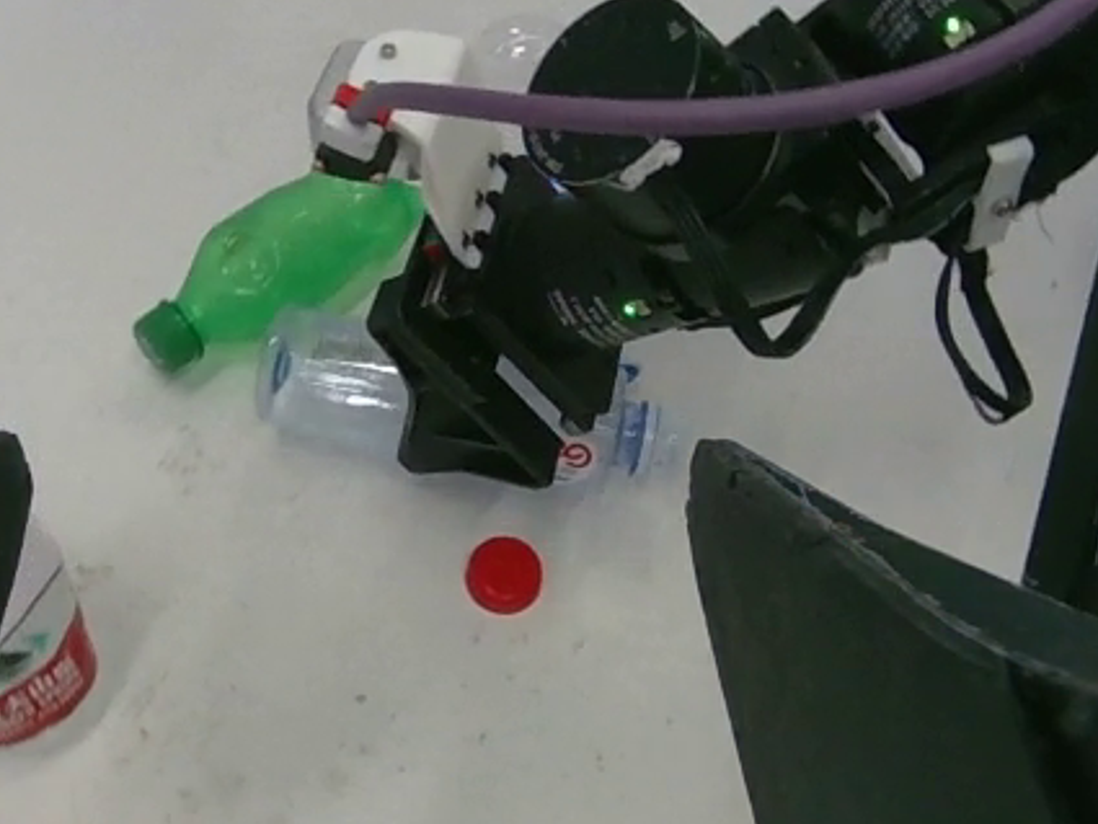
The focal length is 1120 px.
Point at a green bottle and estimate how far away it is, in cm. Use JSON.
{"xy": [326, 226], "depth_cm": 54.4}
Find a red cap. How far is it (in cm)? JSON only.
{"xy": [499, 564], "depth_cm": 47.7}
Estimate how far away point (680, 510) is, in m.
0.504
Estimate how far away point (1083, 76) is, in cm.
29.2
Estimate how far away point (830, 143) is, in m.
0.300
